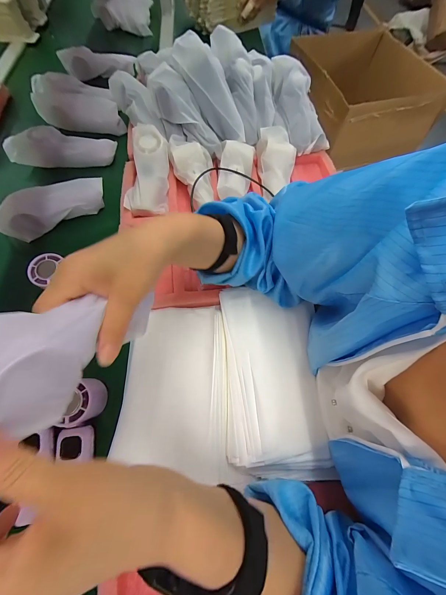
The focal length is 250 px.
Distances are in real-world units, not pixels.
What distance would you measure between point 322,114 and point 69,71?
77.0 cm

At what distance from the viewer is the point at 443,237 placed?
0.14 m

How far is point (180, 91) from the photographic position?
0.47 m

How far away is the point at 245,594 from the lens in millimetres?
166

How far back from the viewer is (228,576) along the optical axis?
0.17 metres

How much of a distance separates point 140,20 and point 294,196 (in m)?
0.95

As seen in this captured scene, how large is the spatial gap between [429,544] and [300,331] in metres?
0.24

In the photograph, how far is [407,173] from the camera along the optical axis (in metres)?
0.18

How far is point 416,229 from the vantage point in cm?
14.8

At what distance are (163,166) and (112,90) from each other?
0.865 ft

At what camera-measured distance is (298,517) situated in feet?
0.75

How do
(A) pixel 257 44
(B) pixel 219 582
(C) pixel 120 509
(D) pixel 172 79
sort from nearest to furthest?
(C) pixel 120 509, (B) pixel 219 582, (D) pixel 172 79, (A) pixel 257 44

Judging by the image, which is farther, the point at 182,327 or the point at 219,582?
the point at 182,327

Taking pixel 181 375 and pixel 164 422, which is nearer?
pixel 164 422

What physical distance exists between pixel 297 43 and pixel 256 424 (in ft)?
4.26

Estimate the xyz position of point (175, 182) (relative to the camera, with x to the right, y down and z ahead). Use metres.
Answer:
(-0.091, -0.222, 0.483)

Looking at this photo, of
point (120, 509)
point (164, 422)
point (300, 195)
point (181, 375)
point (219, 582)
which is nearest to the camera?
point (120, 509)

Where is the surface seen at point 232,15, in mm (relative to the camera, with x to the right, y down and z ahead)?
(30, -861, 763)

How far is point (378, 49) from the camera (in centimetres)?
107.9

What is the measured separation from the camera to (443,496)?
0.489ft

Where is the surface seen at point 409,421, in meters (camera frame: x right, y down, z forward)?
(0.154, 0.102, 0.206)

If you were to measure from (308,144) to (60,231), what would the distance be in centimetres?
52.2

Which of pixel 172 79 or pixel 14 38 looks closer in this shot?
pixel 172 79
